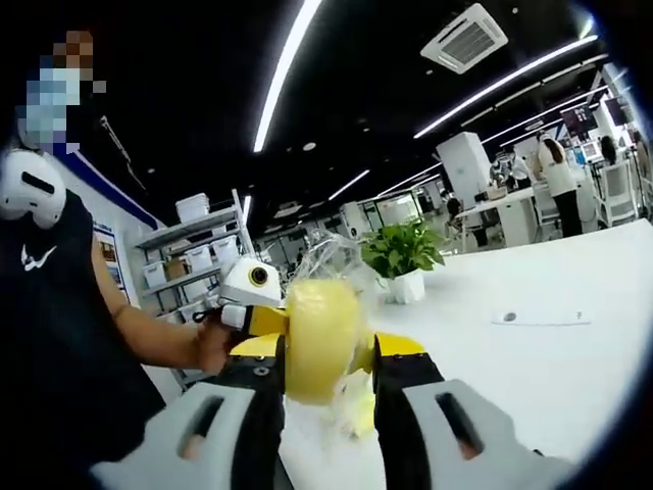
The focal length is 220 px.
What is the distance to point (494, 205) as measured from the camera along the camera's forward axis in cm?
228.5

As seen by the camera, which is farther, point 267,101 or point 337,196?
point 337,196

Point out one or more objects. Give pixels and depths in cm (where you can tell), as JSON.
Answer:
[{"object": "white table", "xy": [551, 357]}, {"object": "rounded pale yellow silicone block", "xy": [318, 339]}, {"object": "potted plant", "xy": [403, 256], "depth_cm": 74.3}]

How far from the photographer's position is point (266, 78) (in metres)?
1.688

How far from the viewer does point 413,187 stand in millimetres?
5159

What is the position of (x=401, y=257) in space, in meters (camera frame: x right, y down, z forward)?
(0.253, 0.058, 0.708)

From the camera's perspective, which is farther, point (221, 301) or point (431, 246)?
point (431, 246)

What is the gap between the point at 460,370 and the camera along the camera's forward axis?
1.057ft

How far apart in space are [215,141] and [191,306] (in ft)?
7.043

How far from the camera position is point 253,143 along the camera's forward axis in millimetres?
2693

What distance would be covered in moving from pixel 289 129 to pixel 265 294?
3.033 metres

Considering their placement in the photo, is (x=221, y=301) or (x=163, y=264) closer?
(x=221, y=301)

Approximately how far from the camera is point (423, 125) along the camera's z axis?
11.382ft

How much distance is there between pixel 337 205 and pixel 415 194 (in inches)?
81.03

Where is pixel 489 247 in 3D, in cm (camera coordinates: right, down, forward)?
(273.9, 11.3, 290.3)

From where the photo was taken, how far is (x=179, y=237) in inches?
90.44

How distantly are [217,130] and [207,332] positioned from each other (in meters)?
2.821

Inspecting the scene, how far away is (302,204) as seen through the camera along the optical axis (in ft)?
17.561
